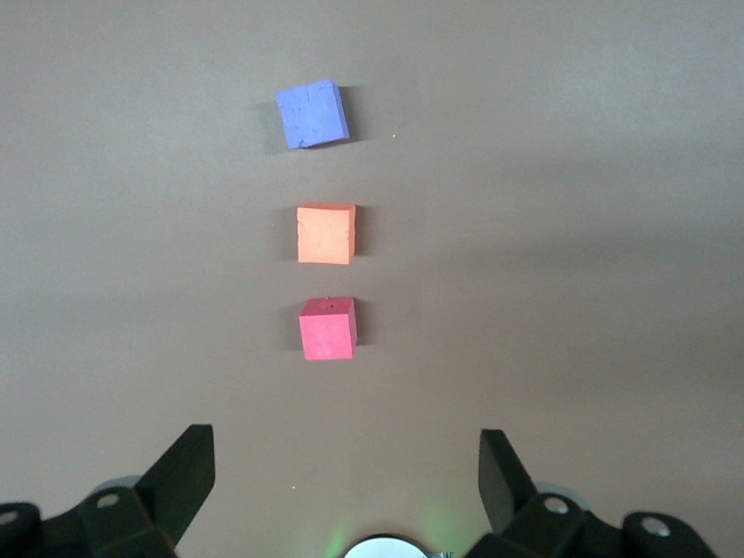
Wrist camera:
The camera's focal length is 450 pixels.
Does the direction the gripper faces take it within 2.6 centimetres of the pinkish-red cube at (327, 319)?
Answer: no
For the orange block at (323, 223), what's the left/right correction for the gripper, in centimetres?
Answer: left 4.8 centimetres
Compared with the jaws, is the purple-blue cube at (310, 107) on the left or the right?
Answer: left
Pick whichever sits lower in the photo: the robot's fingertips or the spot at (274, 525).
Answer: the spot at (274, 525)
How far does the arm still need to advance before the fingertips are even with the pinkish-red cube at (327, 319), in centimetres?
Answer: approximately 37.5 centimetres
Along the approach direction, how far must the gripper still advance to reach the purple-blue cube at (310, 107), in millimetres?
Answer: approximately 322 millimetres
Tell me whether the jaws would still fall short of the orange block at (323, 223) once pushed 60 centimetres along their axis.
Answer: no
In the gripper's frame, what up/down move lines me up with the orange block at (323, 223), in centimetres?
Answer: up 9.9 centimetres
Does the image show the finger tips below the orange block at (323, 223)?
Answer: yes
